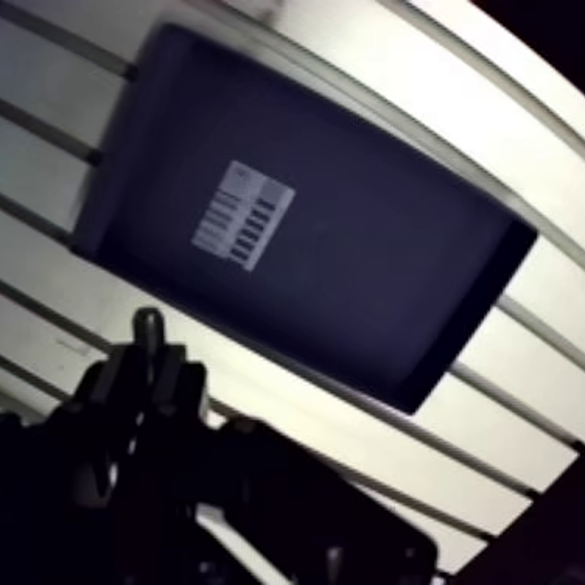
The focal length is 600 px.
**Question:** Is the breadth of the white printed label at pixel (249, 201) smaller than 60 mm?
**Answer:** Yes

